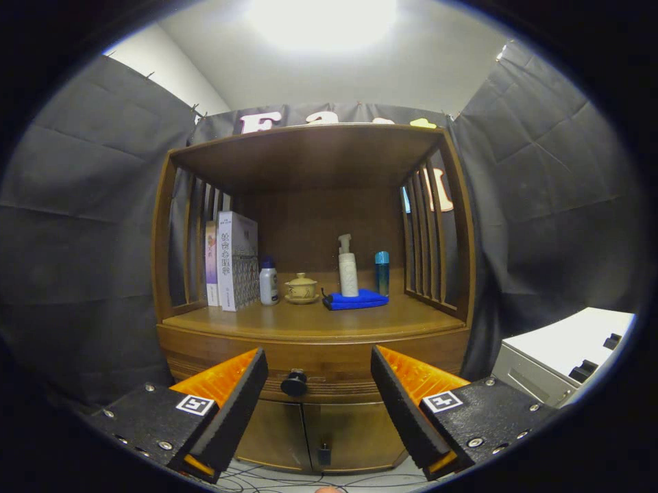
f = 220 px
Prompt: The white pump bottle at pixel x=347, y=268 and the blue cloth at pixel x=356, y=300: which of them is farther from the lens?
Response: white pump bottle

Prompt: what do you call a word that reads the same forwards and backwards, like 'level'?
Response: a word like that is called a palindrome.

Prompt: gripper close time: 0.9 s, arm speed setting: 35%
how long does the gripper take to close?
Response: the gripper takes 0.9 s to close.

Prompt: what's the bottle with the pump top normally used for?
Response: it's normally used for dispensing a liquid such as soap or lotion by pressing the top.

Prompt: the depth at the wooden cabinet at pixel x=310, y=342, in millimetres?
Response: 289

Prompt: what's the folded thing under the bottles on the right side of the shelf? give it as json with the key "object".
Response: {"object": "blue cloth"}

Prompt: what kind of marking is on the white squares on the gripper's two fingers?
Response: black and white square tag patterns

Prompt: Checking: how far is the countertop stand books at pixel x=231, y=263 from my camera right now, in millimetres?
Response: 442

